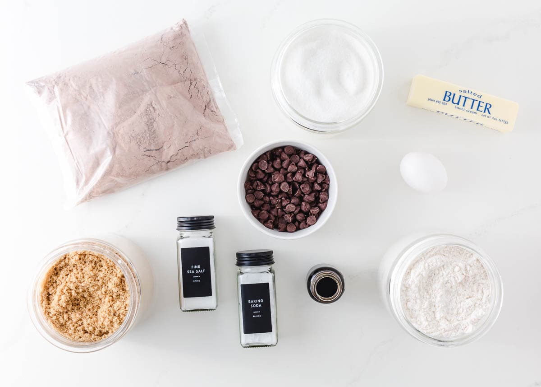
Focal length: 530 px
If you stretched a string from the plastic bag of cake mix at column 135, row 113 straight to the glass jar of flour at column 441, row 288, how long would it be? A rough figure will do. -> 369 millimeters
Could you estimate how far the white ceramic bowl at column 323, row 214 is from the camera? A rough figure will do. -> 566 millimeters
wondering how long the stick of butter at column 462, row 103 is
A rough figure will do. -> 122 millimeters
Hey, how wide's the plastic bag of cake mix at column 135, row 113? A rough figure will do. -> 140 millimeters
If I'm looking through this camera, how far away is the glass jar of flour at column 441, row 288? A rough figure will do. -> 543 millimeters
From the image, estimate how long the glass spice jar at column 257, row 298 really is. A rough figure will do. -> 104 millimeters
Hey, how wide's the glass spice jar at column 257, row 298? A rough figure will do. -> 40 millimeters
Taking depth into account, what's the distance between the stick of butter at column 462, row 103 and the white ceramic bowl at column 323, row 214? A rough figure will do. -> 201 millimeters
